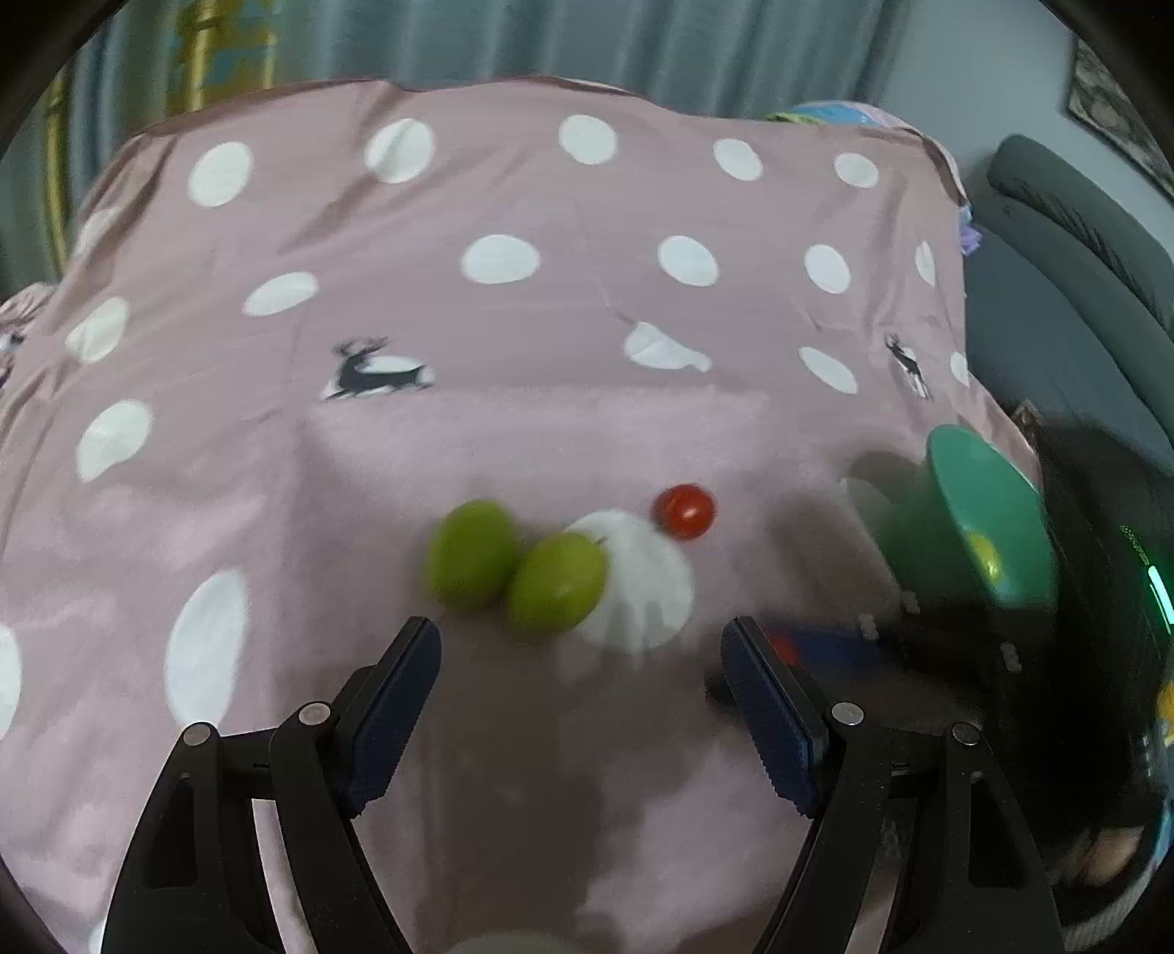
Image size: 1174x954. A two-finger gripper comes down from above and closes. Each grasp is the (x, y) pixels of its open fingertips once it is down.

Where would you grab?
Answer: [[610, 509], [745, 532]]

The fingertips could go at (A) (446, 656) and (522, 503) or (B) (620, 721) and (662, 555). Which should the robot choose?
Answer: A

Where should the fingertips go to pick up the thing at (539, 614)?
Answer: [[495, 652], [536, 521]]

